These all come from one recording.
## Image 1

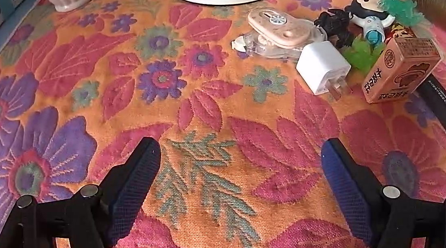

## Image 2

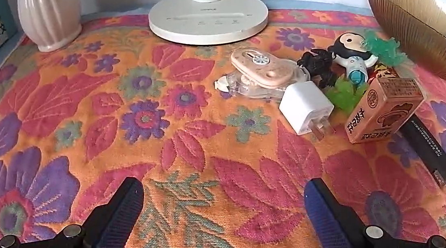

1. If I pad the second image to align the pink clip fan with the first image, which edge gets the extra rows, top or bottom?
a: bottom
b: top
a
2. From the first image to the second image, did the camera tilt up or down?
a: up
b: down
a
